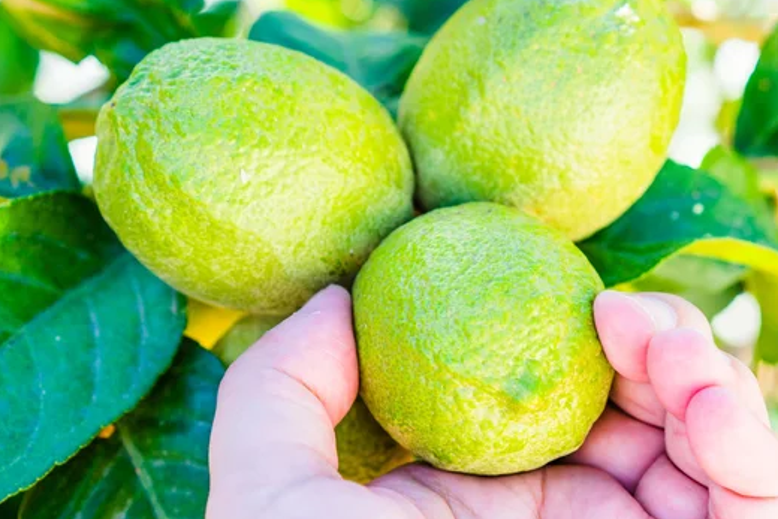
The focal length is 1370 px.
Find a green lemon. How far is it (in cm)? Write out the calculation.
Pixel: (247, 171)
Endpoints: (97, 138), (409, 210)
Size in pixels = √((409 - 97)² + (210 - 138)²) = 320 px
True size ≈ 6.7 cm
Depth = focal length · true size / size in pixels = 1370 · 6.7 / 320 = 28.7 cm
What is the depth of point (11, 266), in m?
0.307
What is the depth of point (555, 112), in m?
0.297
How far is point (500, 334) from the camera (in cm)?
27.3
